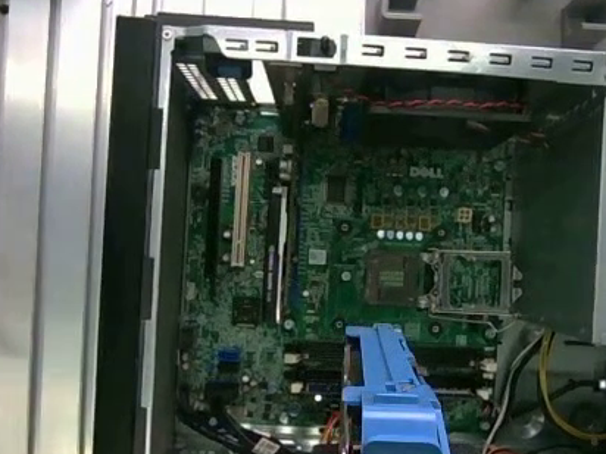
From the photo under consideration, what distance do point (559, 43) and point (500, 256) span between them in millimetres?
183

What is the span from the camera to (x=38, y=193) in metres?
0.48

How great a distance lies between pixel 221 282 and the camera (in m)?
0.45

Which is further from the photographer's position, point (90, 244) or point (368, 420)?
point (90, 244)

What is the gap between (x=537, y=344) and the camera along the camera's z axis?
17.03 inches

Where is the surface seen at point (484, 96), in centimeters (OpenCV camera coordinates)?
(9.8, -7.0, 30.9)

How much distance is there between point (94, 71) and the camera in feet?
1.58

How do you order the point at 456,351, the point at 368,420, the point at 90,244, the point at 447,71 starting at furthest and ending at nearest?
1. the point at 90,244
2. the point at 456,351
3. the point at 447,71
4. the point at 368,420

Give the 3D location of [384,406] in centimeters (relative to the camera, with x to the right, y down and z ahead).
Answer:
(2.1, 4.5, 14.4)

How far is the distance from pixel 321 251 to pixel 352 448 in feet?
1.03

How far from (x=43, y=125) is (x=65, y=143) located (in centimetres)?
2.3

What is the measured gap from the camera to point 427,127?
1.126 feet

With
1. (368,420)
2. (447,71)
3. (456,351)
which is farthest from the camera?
(456,351)

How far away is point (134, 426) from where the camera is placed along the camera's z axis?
0.30m

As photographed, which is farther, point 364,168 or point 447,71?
point 364,168

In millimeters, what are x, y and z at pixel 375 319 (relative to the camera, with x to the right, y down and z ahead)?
(56, 71, 444)

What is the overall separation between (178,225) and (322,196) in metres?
0.11

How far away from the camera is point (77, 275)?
1.556 ft

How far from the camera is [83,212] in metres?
0.48

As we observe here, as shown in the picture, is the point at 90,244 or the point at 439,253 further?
the point at 90,244

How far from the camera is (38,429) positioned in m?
0.47

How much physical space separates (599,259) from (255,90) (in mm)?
248

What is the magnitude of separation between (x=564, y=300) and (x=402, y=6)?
10.09 inches
